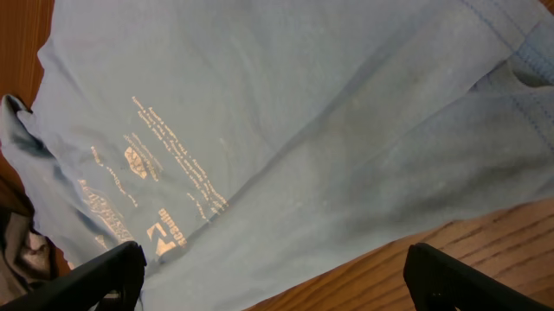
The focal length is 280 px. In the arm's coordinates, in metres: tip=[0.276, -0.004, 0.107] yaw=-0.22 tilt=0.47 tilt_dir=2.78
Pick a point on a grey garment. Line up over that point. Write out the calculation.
Grey garment: at (306, 103)
Where the gripper would land: (351, 151)
Offset right in the image ≈ -0.034 m
Offset up in the image ≈ 0.030 m
Image right, in the arm's axes = (cos(yaw), sin(yaw)) = (cos(-0.22), sin(-0.22)) = (0.976, -0.218)
Image up, in the arm's axes = (-sin(yaw), cos(yaw)) = (0.218, 0.976)
Move = offset right · image right + offset up · image up = -0.034 · (0.976, -0.218) + 0.030 · (0.218, 0.976) = (-0.027, 0.037) m
New position = tip + move = (0.276, -0.004) + (-0.027, 0.037) = (0.249, 0.033) m
Length of the move = √((-0.027)² + 0.037²) = 0.046 m
Lined up before moving (within 0.02 m)? 0.046 ≥ 0.02, so no
